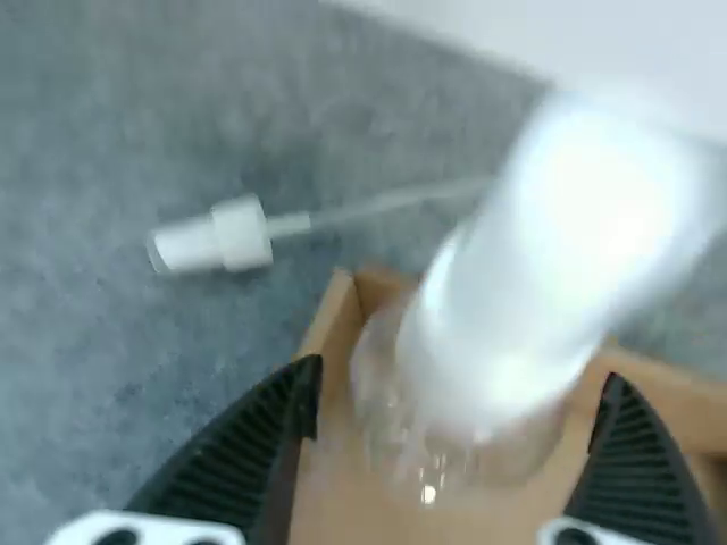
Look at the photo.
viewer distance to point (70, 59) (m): 0.239
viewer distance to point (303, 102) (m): 0.231
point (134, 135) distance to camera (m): 0.222
